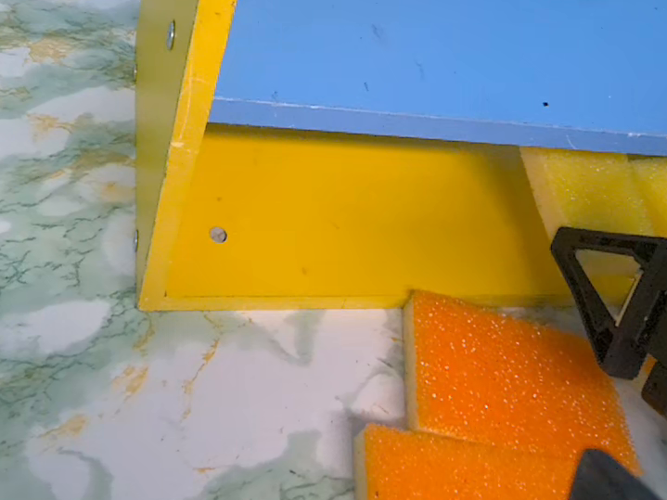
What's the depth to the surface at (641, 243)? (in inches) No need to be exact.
13 inches
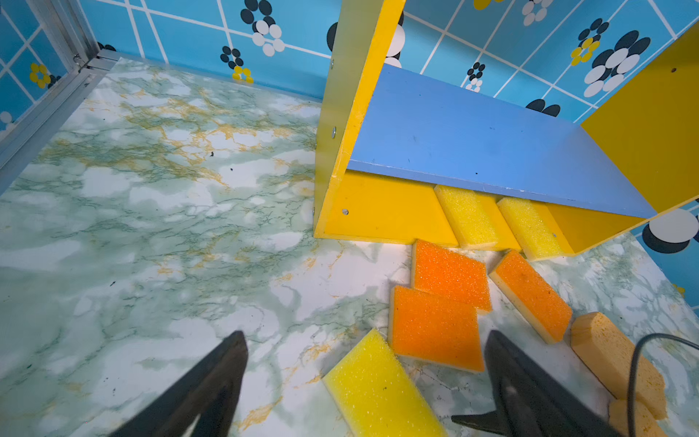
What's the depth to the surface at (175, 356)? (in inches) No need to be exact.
9 inches
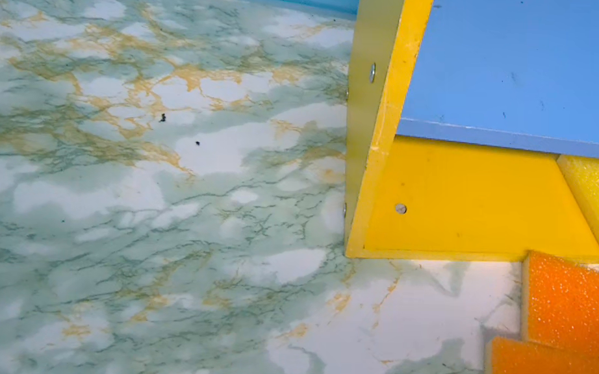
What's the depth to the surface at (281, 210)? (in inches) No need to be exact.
14 inches
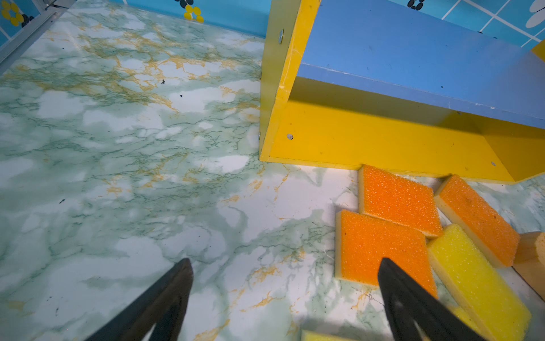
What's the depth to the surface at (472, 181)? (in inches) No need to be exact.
14 inches
